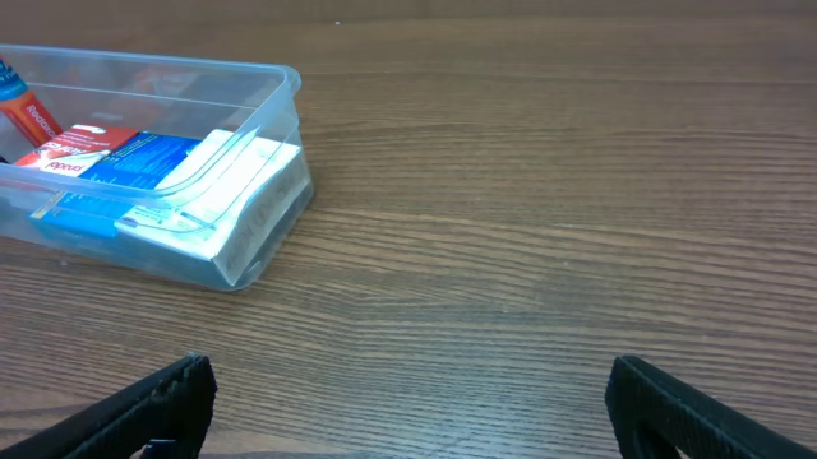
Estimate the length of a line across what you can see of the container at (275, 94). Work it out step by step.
Actual size ≈ 15.4 cm
Edge pixels: (144, 271), (161, 56)
Size in the image = √((161 - 144)² + (271 - 56)²) = 216 px
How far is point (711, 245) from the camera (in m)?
0.261
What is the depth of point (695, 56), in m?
0.424
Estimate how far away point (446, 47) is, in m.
0.487
